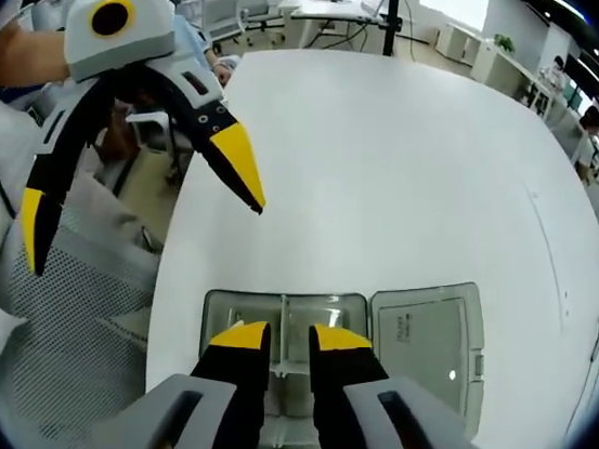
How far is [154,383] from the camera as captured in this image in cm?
14.6

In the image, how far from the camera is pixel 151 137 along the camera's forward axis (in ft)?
2.88

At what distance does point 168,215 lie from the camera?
110.5 centimetres

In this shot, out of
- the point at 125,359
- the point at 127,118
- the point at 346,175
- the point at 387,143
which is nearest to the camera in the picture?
the point at 125,359

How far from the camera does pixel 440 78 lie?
17.47 inches

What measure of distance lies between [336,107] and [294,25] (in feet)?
8.55

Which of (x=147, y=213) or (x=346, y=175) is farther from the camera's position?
(x=147, y=213)

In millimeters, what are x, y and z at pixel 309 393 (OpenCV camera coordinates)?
(10, 139, 151)

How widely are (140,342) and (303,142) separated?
1.026 feet

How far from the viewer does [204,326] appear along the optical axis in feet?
0.46

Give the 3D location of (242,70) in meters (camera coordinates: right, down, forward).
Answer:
(-0.126, -0.349, 0.422)

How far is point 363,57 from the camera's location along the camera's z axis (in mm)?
467

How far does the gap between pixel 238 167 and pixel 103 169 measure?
1.75 m

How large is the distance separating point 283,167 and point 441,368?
26.9 cm

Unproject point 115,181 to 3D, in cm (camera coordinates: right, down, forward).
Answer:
(-123.8, -29.2, 115.9)

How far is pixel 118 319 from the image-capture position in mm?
161

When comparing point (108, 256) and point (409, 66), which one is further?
point (409, 66)

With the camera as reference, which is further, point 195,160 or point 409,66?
point 409,66

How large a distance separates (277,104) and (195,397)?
38.2cm

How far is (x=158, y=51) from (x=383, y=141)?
0.29 metres

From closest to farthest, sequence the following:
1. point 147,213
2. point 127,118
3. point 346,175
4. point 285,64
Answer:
point 346,175 → point 285,64 → point 127,118 → point 147,213

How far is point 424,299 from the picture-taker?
161 mm

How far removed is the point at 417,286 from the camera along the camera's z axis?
19.6cm
